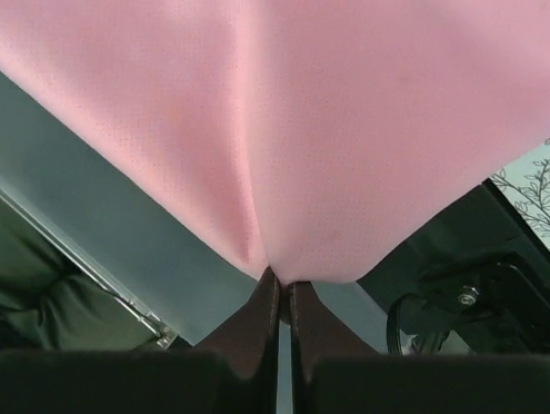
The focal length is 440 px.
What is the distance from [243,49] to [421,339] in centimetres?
25.8

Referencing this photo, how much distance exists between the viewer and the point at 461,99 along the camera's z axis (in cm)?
16.0

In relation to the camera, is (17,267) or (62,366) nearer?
(62,366)

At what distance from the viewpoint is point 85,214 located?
0.497 meters

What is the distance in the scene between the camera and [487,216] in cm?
22.5

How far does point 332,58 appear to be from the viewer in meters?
0.153

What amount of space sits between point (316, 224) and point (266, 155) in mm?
29

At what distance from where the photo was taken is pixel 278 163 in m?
0.147

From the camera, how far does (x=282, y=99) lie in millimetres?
151

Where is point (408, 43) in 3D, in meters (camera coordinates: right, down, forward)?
(0.049, -0.060, 0.159)

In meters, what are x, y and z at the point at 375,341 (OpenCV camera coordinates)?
(0.083, 0.111, 0.357)

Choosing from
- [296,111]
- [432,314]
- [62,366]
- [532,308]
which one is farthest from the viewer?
[432,314]

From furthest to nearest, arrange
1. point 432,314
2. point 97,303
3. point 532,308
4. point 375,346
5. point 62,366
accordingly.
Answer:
1. point 97,303
2. point 375,346
3. point 432,314
4. point 532,308
5. point 62,366

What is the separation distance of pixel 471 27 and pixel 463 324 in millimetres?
201

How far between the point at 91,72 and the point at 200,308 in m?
0.388

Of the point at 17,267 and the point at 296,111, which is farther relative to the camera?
the point at 17,267

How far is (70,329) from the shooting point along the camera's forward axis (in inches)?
29.02

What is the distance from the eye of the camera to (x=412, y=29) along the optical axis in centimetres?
15.9

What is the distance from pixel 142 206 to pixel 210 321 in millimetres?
176

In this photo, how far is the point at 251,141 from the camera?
0.494 feet

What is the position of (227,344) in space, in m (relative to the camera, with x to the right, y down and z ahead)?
(-0.009, 0.025, 0.081)

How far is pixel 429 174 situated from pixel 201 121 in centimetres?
8.1

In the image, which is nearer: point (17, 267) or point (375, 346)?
point (375, 346)
